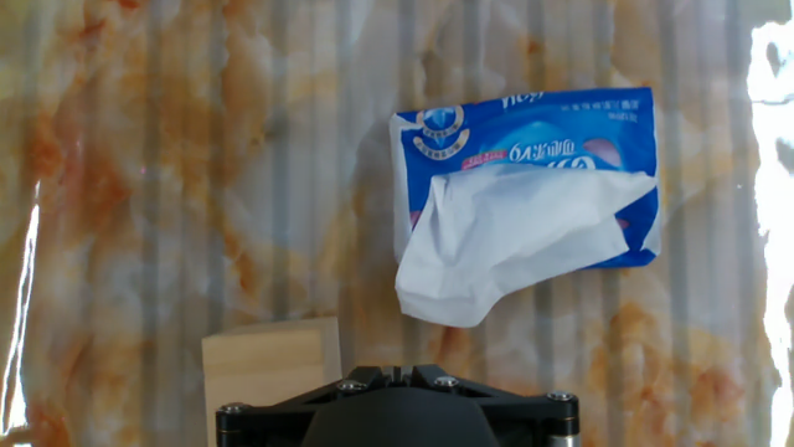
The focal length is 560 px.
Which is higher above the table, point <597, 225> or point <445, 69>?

Point <597, 225>

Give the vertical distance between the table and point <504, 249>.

Around 5.5 cm

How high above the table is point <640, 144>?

Around 4.7 cm

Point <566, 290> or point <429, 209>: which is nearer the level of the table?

Point <566, 290>

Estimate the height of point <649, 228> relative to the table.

Around 3.6 cm

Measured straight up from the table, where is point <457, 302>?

Around 4.4 cm

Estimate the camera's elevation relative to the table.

Around 34.3 cm

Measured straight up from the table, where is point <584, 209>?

Around 5.3 cm

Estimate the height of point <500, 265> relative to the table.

Around 5.1 cm

